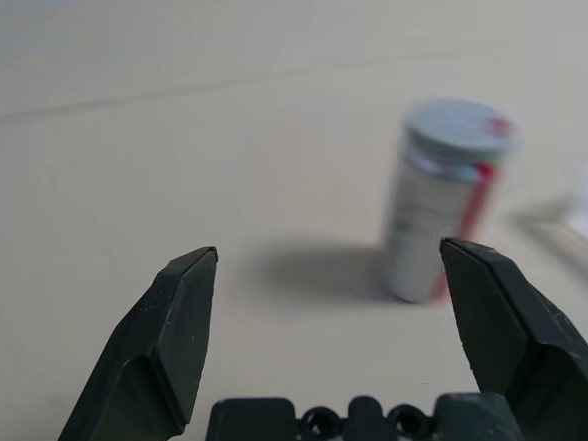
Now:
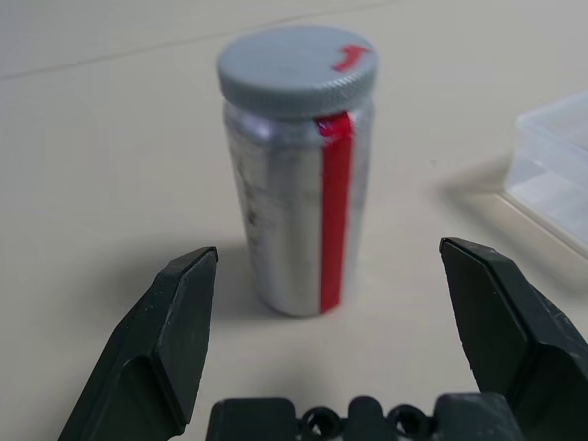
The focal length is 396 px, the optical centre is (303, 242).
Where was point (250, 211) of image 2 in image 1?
[400, 221]
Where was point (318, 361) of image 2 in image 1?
[427, 337]
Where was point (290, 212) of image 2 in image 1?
[434, 224]
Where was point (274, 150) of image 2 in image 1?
[437, 182]
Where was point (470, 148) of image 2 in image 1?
[535, 185]
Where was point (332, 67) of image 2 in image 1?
[484, 133]
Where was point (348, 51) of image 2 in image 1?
[490, 121]
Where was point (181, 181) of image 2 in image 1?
[303, 194]
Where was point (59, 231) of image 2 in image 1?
[216, 225]
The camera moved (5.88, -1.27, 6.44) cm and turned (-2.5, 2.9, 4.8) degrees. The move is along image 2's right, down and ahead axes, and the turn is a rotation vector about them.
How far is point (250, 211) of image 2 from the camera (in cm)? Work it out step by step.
In image 1: (400, 221)
Lens distortion: small
Corrected for the turn = (400, 221) rotated by (2.5, -2.9, -4.8) degrees = (377, 197)
Disparity in x = 377 − 250 = 127 px
Pixels from centre = 377 − 303 = 74 px
Depth = (focal length × move right − pixels from centre × move ahead) ÷ disparity = (396 × 5.88 − 74 × 6.44) ÷ 127 = (2328.48 − 476.56) ÷ 127 = 1851.92 ÷ 127 = 14.6 cm
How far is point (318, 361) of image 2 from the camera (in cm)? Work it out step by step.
In image 1: (427, 337)
Lens distortion: small
Corrected for the turn = (427, 337) rotated by (2.5, -2.9, -4.8) degrees = (411, 308)
Disparity in x = 411 − 318 = 93 px
Pixels from centre = 411 − 303 = 108 px
Depth = (focal length × move right − pixels from centre × move ahead) ÷ disparity = (396 × 5.88 − 108 × 6.44) ÷ 93 = (2328.48 − 695.52) ÷ 93 = 1632.96 ÷ 93 = 17.6 cm
